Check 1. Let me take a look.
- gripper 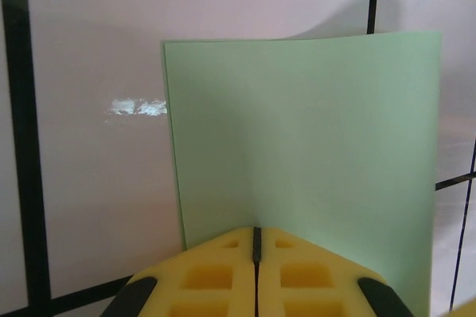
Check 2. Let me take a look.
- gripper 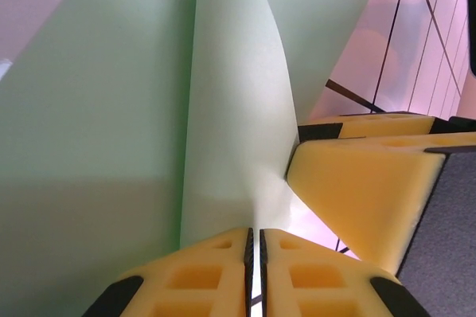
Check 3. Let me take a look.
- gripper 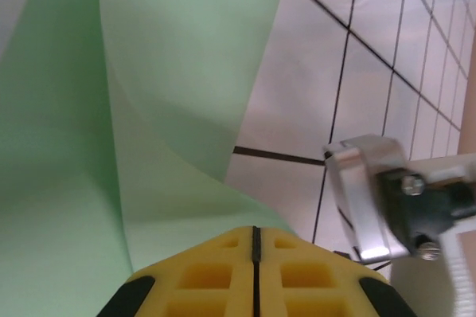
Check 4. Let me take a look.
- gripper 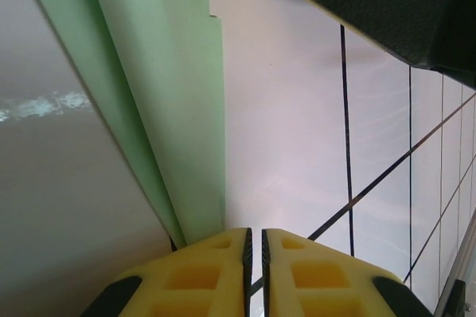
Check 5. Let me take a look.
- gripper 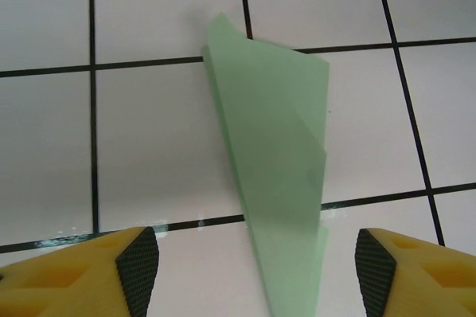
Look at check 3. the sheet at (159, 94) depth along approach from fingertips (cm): 4.8
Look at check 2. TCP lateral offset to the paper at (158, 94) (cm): left by 2.4
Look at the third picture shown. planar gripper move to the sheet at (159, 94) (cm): left by 3.8, up by 2.9
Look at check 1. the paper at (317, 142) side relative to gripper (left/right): right
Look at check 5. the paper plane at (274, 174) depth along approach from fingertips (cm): 8.8
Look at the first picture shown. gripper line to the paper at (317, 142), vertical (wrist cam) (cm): up by 2.2
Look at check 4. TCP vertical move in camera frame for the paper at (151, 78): up
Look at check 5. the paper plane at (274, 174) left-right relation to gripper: right
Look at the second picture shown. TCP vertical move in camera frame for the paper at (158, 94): up
